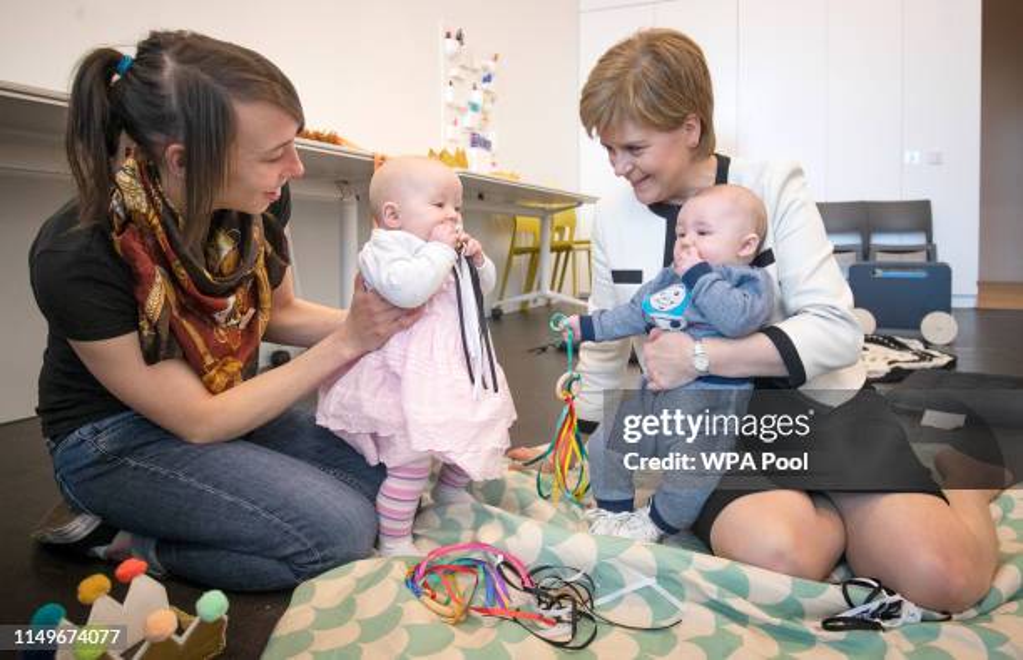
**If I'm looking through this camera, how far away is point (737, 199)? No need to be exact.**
1.3 m

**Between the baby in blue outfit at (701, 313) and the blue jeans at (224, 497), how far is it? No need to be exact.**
0.7 m

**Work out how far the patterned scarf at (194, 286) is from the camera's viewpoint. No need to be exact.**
1.3 m

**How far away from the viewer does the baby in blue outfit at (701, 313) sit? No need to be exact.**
1.3 m

